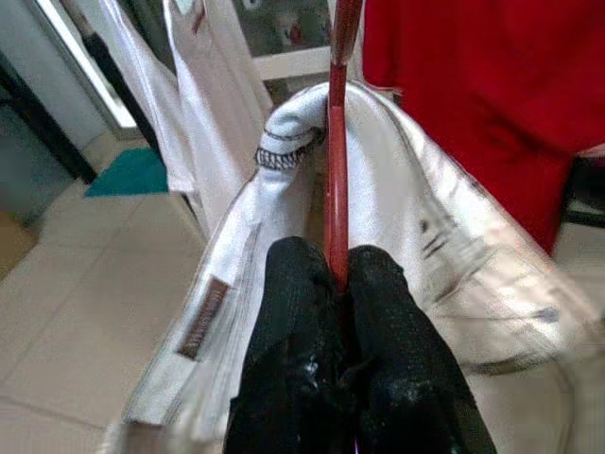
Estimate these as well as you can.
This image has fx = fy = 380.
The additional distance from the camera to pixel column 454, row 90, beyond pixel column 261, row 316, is 41.1 cm.
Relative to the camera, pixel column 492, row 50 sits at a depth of 40.8 cm.
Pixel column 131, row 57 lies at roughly 42.8 cm from the camera.
